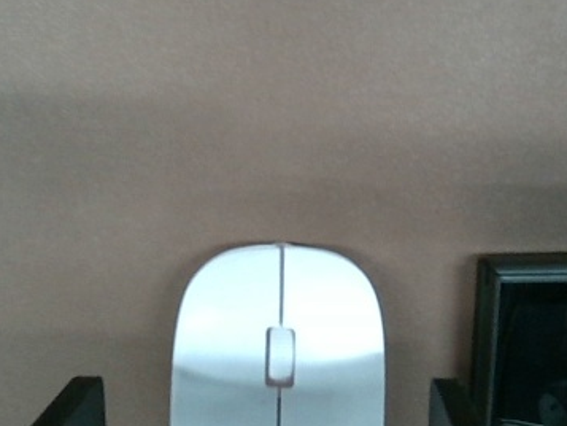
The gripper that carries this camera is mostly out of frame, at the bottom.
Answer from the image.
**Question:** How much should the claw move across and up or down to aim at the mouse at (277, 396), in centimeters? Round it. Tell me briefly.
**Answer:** Approximately 0 centimeters to the right and 1 centimeter up.

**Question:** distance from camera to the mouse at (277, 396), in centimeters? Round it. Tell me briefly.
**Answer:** Around 16 centimeters.

